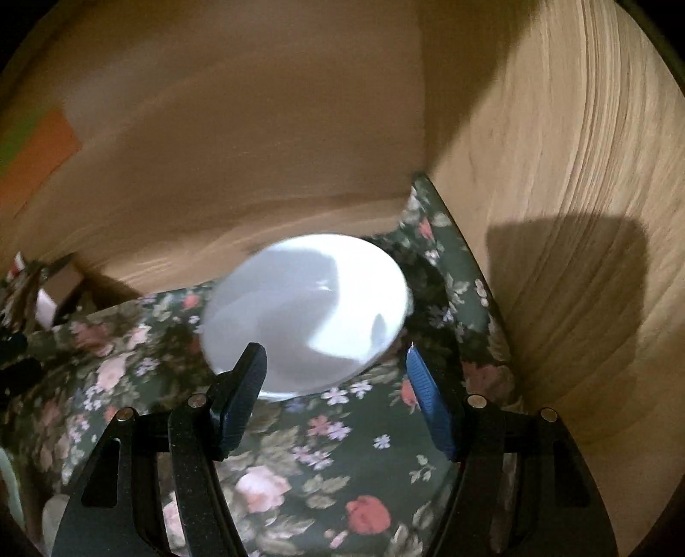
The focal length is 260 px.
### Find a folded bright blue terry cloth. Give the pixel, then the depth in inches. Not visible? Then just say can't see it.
can't see it

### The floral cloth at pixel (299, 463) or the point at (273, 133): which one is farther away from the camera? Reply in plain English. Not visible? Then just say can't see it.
Of the floral cloth at pixel (299, 463) and the point at (273, 133), the more distant from the viewpoint is the point at (273, 133).

